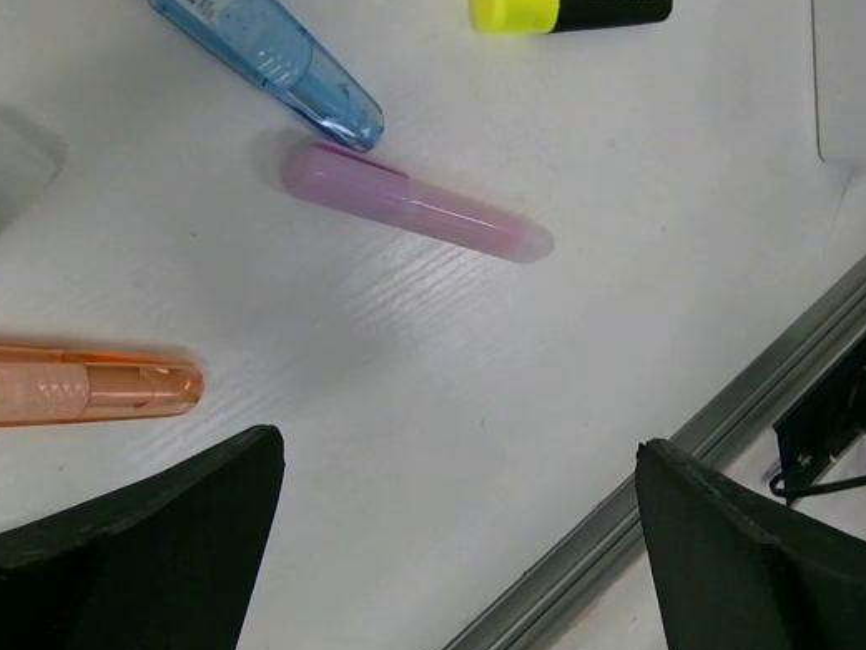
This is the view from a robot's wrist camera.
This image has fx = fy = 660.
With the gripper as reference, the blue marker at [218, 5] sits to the left.
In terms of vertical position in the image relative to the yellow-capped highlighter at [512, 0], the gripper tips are further down.
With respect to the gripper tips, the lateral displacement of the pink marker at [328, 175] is 48 mm left.
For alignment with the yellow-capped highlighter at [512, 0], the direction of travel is right.
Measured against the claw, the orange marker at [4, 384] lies left.
